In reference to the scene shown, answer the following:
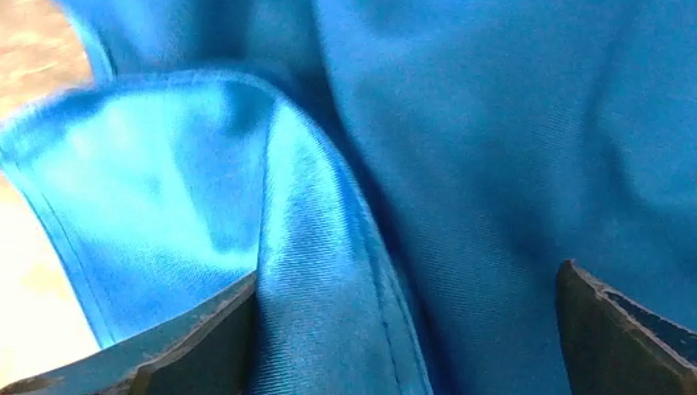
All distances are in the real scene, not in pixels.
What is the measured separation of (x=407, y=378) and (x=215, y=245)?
0.264 ft

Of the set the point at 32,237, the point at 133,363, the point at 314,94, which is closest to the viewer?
the point at 133,363

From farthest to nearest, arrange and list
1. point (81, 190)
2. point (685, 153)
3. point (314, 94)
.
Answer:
point (81, 190), point (314, 94), point (685, 153)

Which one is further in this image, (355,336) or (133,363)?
(355,336)

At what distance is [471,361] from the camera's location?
0.152 m

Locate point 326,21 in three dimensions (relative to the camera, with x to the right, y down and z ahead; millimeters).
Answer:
(-5, -47, 155)

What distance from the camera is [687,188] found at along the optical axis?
14.3 centimetres

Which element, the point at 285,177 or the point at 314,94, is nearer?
the point at 285,177

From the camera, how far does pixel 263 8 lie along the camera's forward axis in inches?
6.98

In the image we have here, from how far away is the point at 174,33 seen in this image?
0.588 ft

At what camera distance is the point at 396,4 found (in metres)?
0.151

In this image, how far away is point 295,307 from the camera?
0.123m

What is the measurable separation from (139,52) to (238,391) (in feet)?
0.384

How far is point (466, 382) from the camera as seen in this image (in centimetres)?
15.3

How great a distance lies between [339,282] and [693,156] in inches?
3.95

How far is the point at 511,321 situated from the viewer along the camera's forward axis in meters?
0.152

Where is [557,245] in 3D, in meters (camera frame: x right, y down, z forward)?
(0.058, 0.013, 0.153)

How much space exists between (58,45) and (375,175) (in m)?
0.148

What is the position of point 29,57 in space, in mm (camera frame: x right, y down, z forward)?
(-120, -53, 236)

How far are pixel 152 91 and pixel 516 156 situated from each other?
0.106 m

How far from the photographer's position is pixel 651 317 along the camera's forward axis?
0.100 meters

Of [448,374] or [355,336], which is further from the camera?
[448,374]

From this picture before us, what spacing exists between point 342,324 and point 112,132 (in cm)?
10.4
